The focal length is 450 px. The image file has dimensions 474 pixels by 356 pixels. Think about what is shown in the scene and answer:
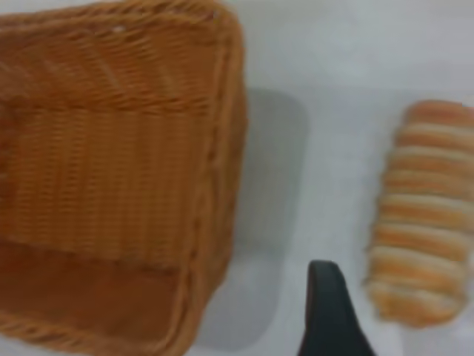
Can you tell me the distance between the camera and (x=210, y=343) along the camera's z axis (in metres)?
0.335

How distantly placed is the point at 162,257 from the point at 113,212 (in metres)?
0.063

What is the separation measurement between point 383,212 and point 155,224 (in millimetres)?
177

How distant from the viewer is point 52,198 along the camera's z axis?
1.336ft

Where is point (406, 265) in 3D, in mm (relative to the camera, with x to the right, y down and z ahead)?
(100, 49, 262)

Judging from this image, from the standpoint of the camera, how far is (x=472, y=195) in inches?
10.62

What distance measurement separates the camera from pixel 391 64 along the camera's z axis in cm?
34.7

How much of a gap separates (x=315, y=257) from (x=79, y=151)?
0.231m

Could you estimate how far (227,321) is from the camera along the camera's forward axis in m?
0.335

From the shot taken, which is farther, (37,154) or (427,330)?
(37,154)

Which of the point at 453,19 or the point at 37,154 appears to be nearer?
the point at 453,19

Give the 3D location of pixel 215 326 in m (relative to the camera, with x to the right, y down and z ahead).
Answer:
(-0.013, 0.108, 0.337)

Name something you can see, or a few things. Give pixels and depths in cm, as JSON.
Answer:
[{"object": "basket", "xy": [111, 171], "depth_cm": 39.3}]

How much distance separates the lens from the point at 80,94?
39.9 cm

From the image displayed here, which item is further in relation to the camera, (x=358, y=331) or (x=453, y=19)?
(x=453, y=19)

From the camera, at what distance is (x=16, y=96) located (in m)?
0.426

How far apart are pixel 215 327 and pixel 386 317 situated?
12.6 cm

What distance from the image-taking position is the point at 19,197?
1.376ft
